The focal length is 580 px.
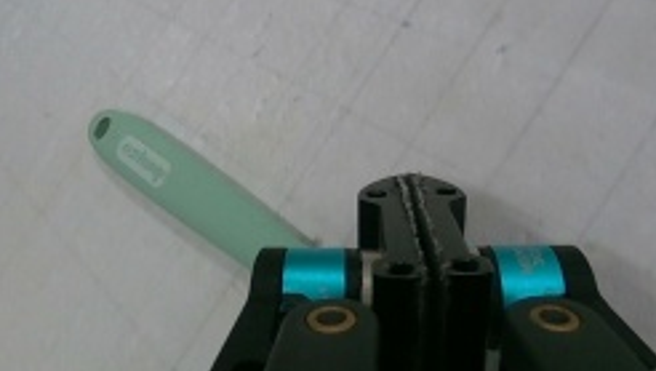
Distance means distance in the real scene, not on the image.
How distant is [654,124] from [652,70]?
1.0cm

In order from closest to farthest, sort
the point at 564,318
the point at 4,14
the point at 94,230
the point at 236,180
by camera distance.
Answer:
1. the point at 564,318
2. the point at 236,180
3. the point at 94,230
4. the point at 4,14

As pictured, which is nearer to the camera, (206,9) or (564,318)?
(564,318)

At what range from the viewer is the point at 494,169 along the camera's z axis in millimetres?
108

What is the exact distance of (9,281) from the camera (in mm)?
175

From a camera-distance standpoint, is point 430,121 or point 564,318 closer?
point 564,318

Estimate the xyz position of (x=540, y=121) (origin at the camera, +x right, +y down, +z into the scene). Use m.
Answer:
(0.040, -0.012, 0.107)

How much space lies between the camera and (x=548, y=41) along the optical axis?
11.2cm

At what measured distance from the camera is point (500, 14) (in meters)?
0.12

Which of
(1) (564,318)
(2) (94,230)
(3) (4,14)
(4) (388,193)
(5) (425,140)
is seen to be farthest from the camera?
(3) (4,14)

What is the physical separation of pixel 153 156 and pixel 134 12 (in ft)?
0.20

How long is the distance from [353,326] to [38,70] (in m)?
0.19

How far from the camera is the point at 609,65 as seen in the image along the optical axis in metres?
0.10

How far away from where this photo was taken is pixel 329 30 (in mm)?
143

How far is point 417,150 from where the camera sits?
11.8 cm

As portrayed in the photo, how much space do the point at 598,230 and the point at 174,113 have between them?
11.5 centimetres

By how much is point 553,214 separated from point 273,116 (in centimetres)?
7.2

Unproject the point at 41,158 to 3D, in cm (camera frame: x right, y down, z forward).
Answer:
(-9.3, -0.9, 19.0)

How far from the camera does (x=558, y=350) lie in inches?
2.44

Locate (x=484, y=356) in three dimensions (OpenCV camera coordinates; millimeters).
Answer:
(20, 22, 73)

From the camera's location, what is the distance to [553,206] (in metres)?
0.10

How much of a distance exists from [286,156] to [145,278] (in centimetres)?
4.8

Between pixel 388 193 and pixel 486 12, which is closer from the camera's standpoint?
pixel 388 193
